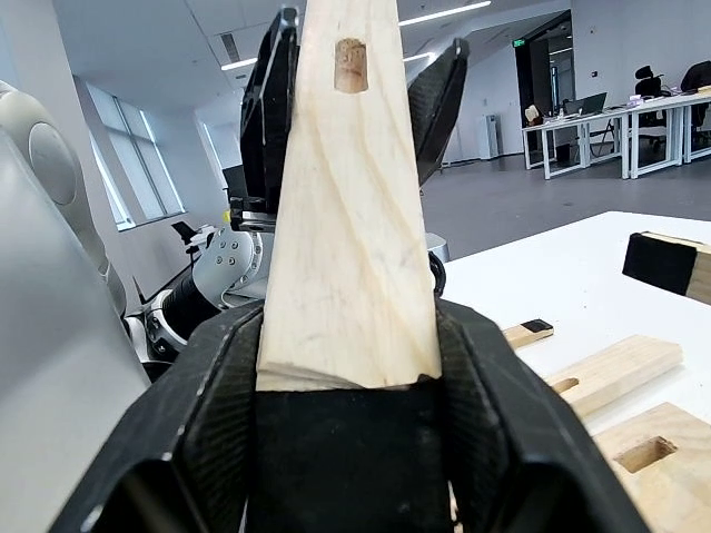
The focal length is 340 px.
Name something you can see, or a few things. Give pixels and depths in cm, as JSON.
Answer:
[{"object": "small black-tipped crossbar", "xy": [522, 332], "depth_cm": 38.1}]

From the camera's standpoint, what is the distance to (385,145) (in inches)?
3.58

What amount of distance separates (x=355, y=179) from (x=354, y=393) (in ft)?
0.169

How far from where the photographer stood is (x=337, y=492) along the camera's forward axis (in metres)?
0.060

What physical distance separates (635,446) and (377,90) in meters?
0.256

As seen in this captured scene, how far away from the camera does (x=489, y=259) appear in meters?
0.640

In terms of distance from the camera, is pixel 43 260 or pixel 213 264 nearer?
pixel 43 260

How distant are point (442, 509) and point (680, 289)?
0.183 metres

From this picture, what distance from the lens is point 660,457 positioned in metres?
0.205

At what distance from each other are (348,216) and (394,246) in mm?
13

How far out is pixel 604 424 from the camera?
0.254m

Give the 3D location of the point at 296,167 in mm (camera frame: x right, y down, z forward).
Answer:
(-15, -25, 88)

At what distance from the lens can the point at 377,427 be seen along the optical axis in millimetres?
63

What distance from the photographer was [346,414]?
0.064 m

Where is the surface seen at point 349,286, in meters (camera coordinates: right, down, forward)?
(-0.001, 0.005, 0.075)

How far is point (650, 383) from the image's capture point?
0.919 feet

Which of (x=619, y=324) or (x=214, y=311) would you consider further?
(x=619, y=324)

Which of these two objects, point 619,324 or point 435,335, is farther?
point 619,324
